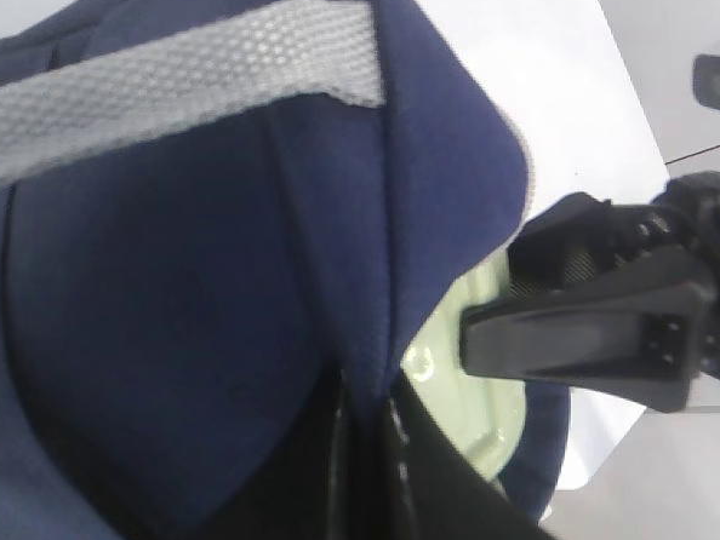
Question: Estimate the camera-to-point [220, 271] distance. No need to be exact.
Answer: 5 inches

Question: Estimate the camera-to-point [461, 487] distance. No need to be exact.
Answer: 3 inches

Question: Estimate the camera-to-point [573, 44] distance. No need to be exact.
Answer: 23 inches

